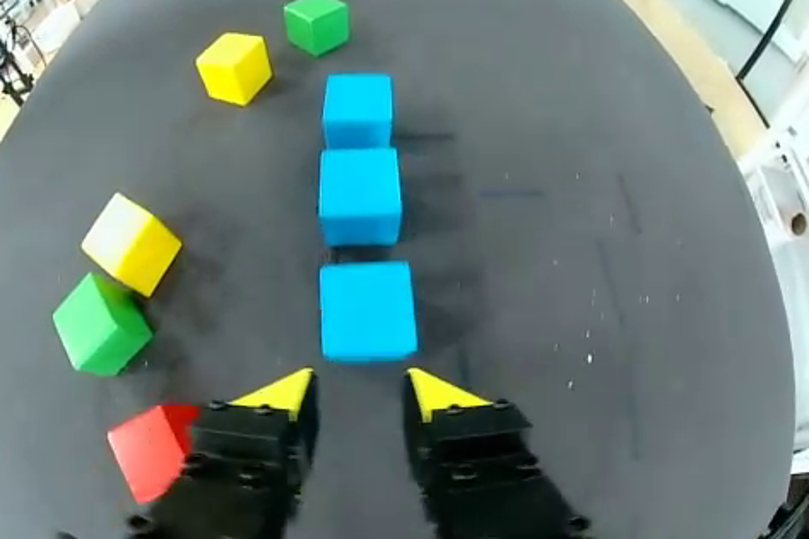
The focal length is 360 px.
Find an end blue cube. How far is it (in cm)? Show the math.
Position in the image: (368, 312)
Edge pixels: (368, 262), (368, 361)
Apparent size = 361 - 262 = 99 px
True size ~ 3.2 cm
Distance from the camera = focal length * true size / apparent size = 360 * 3.2 / 99 = 11.6 cm
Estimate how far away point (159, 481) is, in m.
0.086
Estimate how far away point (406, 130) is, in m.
0.181
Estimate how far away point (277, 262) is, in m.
0.151
